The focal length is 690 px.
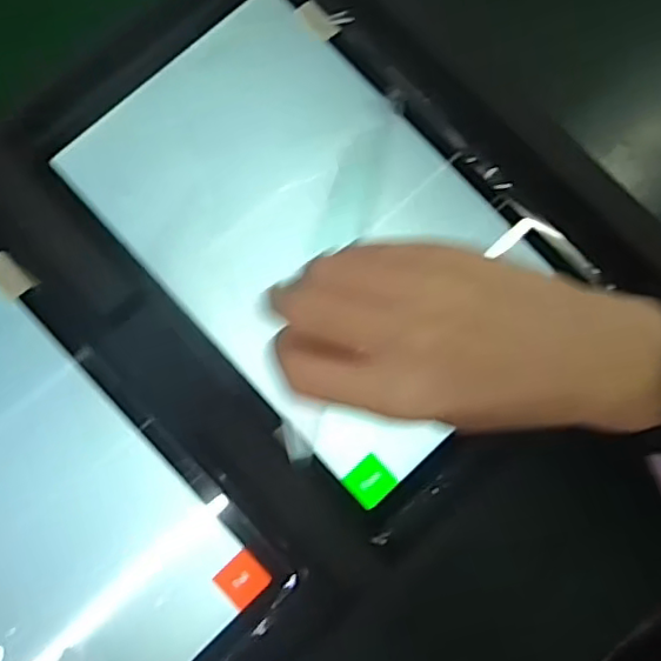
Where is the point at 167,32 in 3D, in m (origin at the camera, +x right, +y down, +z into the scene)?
(-0.086, -0.157, 0.367)

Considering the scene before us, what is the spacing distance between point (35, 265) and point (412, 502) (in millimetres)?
216

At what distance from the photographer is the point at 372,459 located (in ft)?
1.083

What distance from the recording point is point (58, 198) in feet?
1.139

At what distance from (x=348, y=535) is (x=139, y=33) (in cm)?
28.0

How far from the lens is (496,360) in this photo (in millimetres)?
206

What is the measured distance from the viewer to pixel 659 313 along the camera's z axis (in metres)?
0.221

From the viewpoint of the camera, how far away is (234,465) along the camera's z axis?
32.8cm

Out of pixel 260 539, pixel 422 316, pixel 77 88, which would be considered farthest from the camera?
pixel 77 88

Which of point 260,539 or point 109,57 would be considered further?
point 109,57

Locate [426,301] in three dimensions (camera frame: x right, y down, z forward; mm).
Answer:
(29, -9, 210)

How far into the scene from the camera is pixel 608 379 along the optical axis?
0.217 m

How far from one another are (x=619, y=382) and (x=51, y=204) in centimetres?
27.4

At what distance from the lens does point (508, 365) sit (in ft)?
0.678

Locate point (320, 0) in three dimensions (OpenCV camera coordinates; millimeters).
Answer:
(-5, -176, 370)

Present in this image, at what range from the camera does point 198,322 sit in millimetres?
339

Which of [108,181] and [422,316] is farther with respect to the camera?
[108,181]

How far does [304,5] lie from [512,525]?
0.984 feet

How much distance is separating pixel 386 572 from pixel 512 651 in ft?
0.325

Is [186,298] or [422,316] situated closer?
[422,316]

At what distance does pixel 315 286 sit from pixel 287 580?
6.24 inches

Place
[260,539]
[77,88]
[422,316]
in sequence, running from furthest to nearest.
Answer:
[77,88] > [260,539] > [422,316]

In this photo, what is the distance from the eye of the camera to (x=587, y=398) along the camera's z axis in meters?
0.219
